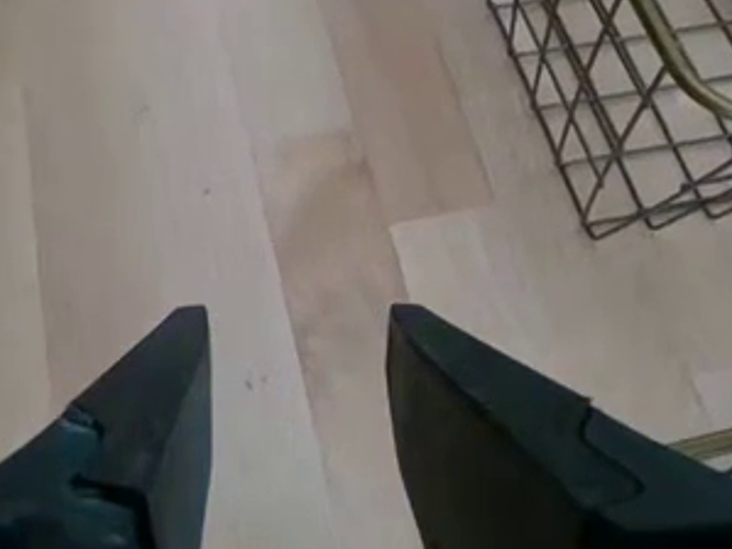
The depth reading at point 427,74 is 14.2 in.
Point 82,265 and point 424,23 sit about 7.5 in from each other.
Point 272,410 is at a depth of 11.5 in.
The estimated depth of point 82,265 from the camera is 11.9 in.
